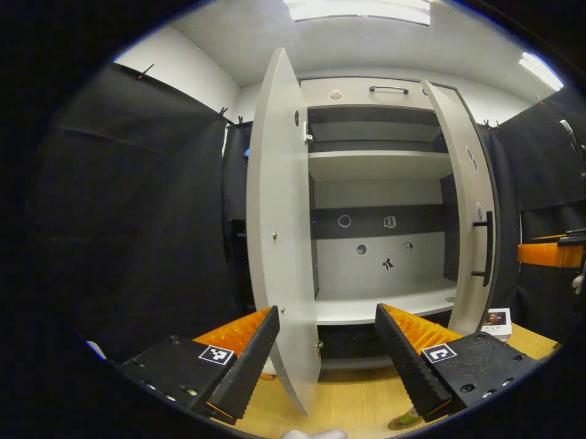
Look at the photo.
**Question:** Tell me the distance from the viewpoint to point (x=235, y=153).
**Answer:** Close to 115.2 cm.

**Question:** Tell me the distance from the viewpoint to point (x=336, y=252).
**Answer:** Close to 67.9 cm.

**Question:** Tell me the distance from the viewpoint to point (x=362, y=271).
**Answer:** Close to 65.8 cm.

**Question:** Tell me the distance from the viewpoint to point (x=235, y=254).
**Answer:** Close to 109.7 cm.

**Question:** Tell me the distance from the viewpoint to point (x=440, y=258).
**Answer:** Close to 59.2 cm.

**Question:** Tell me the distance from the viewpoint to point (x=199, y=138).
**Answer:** Close to 91.7 cm.

